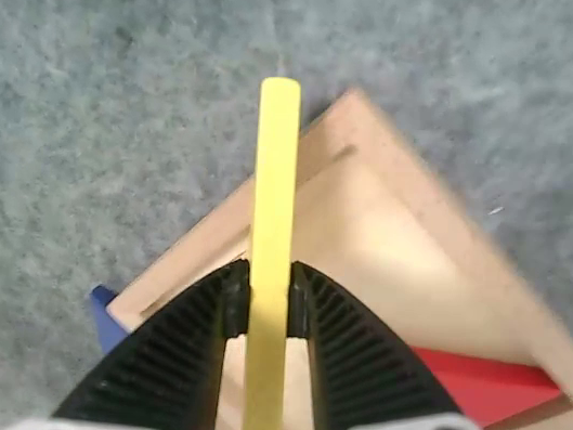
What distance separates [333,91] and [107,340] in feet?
0.44

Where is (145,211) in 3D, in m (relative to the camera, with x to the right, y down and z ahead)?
(-0.047, -0.001, 0.166)

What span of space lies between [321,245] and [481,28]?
0.07 meters

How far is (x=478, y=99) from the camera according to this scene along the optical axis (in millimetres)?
120

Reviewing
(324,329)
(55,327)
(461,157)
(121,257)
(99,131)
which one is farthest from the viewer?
(55,327)

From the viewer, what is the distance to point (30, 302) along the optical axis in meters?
0.20

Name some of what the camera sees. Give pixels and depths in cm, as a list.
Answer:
- square wooden tray [379,138]: 12.7 cm

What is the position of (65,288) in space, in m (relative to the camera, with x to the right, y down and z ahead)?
(-0.086, 0.029, 0.195)

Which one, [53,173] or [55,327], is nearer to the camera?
[53,173]

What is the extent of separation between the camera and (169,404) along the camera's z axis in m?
0.08

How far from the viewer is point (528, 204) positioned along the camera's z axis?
0.426ft

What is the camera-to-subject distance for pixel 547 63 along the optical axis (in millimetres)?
112

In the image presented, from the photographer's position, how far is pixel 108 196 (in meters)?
0.17

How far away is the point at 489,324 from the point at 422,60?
0.08m

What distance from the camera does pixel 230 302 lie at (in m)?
0.11

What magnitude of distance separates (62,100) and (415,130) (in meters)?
0.11

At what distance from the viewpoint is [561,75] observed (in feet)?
0.37

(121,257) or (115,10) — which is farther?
(121,257)
